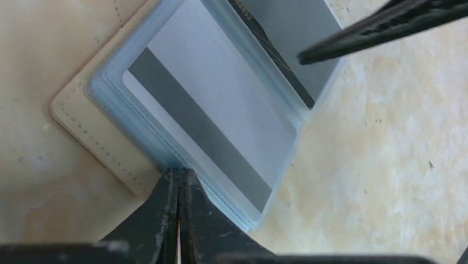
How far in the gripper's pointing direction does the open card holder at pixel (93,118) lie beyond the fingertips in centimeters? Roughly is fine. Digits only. 1
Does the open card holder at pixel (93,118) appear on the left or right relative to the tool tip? left
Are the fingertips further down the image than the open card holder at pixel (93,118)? yes
